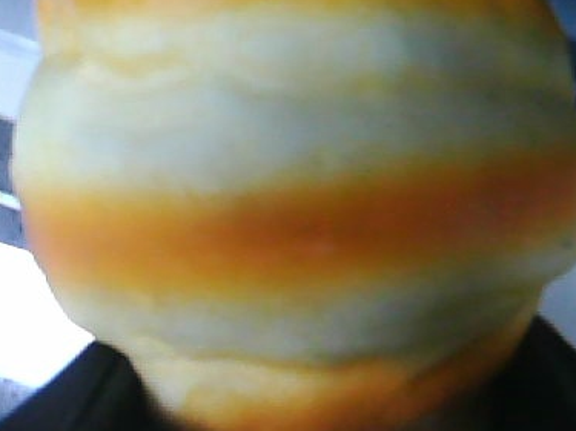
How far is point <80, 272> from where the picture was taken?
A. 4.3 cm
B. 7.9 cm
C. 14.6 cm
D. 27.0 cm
B
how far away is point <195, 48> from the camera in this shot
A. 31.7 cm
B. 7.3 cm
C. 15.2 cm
B
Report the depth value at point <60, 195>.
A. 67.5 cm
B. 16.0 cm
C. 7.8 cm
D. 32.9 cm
C
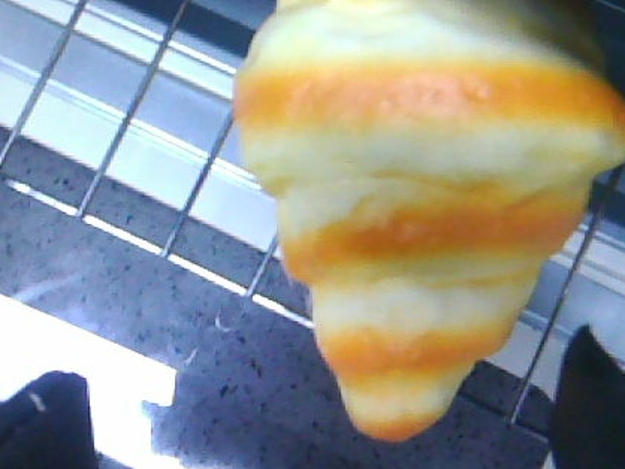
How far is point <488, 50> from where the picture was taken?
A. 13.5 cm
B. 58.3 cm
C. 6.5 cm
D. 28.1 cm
A
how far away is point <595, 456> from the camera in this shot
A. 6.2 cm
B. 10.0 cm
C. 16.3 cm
B
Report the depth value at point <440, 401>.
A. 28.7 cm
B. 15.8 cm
B
